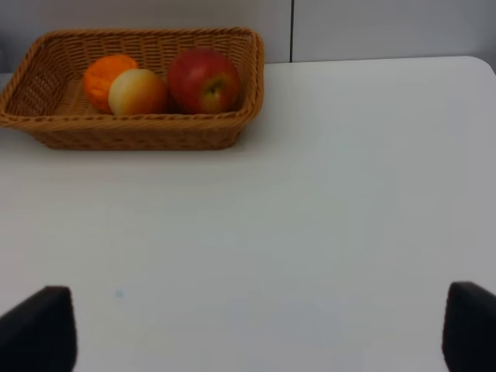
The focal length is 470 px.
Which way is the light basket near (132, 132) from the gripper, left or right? left
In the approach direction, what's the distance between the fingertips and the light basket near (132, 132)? about 39.9 cm
